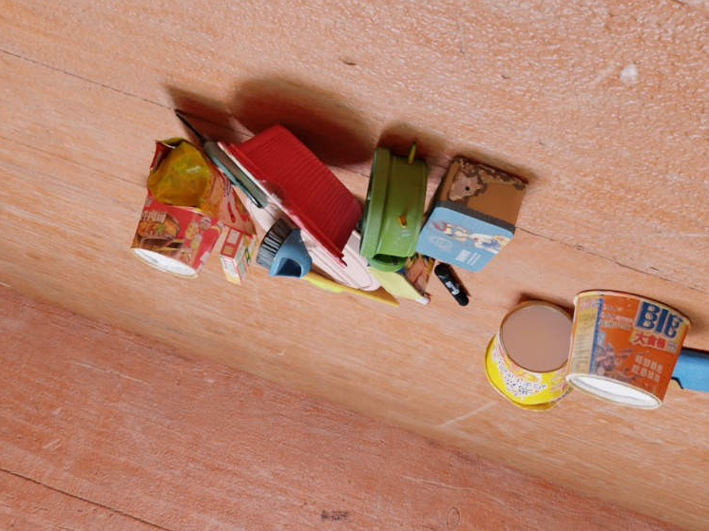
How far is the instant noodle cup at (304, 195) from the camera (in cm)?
94.2
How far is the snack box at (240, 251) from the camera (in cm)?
135.5
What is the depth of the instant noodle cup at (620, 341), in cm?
112.0
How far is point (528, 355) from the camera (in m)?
1.179
